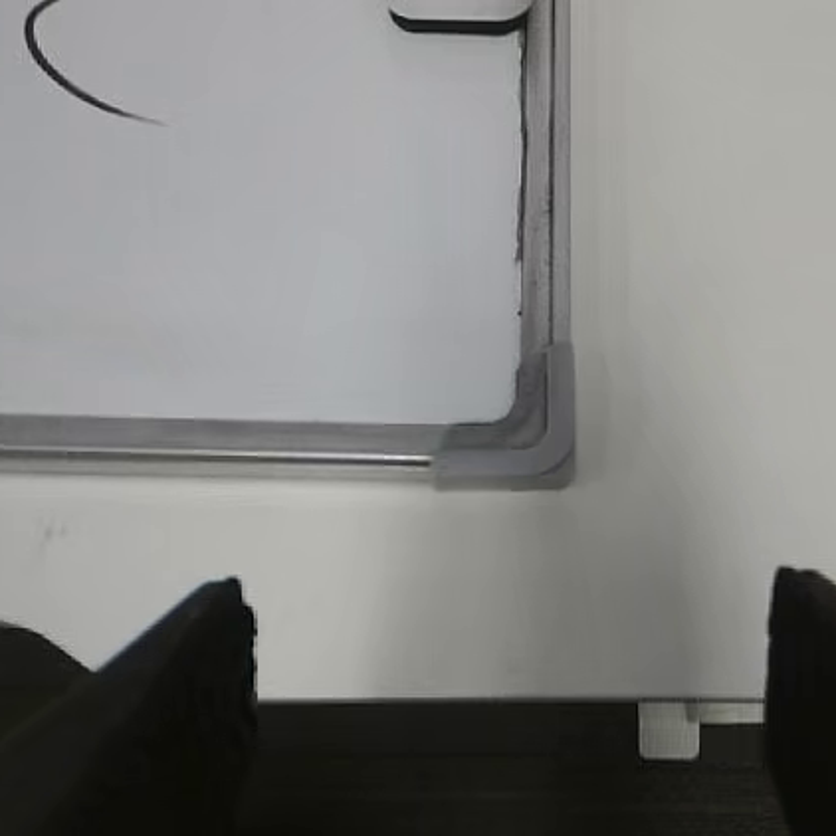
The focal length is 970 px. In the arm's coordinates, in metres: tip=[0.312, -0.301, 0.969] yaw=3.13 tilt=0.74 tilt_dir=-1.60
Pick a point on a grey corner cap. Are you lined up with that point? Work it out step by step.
Grey corner cap: at (522, 450)
Going straight down, the gripper lands at: (483, 711)
Offset right in the picture ≈ 0.013 m
Offset up in the picture ≈ 0.081 m
Picture right, in the arm's axes = (cos(yaw), sin(yaw)) = (cos(3.13), sin(3.13)) = (-1.000, 0.012)
Picture up, in the arm's axes = (-sin(yaw), cos(yaw)) = (-0.012, -1.000)
Move = offset right × picture right + offset up × picture up = 0.013 × (-1.000, 0.012) + 0.081 × (-0.012, -1.000) = (-0.014, -0.081) m
Target = tip + move = (0.312, -0.301) + (-0.014, -0.081) = (0.298, -0.382) m
Length of the move = √((-0.014)² + (-0.081)²) = 0.082 m
Lined up (within 0.02 m)? 0.082 ≥ 0.02, so no
